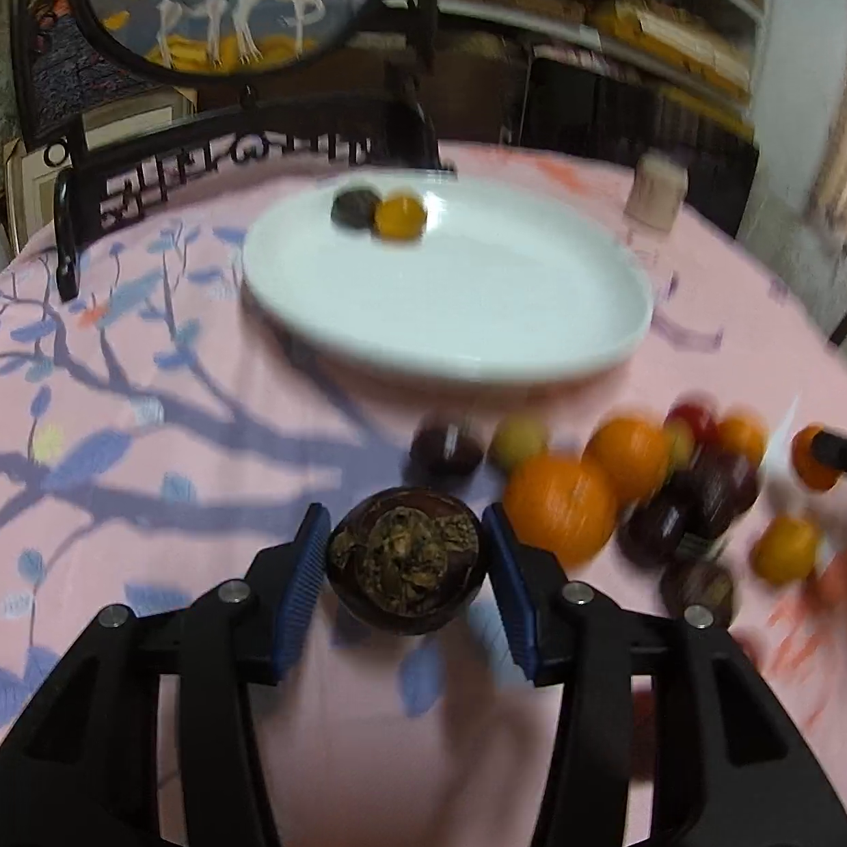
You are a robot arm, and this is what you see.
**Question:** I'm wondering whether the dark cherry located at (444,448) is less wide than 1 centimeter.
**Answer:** no

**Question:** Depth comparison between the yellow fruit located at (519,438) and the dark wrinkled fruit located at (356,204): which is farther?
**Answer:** dark wrinkled fruit

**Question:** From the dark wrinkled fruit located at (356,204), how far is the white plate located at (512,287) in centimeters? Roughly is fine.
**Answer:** 13

